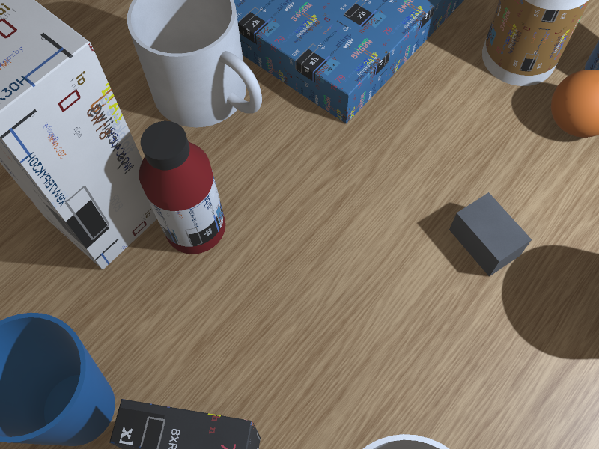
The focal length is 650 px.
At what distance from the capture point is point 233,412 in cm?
47.3

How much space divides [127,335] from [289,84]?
0.265m

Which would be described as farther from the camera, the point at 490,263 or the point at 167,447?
the point at 490,263

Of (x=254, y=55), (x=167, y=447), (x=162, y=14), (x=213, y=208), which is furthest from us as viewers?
(x=254, y=55)

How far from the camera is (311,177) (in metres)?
0.558

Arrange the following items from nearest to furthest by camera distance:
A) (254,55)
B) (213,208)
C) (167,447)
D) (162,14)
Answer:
(167,447) < (213,208) < (162,14) < (254,55)

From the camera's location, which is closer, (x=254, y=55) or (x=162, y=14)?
(x=162, y=14)

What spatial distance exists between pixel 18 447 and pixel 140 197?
0.199 metres

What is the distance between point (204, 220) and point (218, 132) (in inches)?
4.85

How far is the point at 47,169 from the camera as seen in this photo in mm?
396

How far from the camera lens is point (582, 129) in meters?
0.540

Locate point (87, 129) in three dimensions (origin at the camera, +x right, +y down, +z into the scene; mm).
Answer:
(-131, -59, 403)

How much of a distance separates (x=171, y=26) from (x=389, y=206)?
0.819ft

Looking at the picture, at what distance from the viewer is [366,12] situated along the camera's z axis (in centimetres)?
58.2

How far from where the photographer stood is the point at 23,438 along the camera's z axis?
36.5 centimetres

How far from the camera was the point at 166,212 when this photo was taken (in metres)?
0.463

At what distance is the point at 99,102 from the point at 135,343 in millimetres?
193

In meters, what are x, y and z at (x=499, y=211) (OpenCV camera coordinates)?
(0.156, -0.010, 0.506)

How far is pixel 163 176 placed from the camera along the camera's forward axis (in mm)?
435

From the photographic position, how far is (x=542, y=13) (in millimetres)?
517

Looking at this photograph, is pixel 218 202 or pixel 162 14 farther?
pixel 162 14

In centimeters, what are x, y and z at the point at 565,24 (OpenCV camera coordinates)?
(21.5, -16.2, 52.8)

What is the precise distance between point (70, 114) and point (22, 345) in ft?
0.508
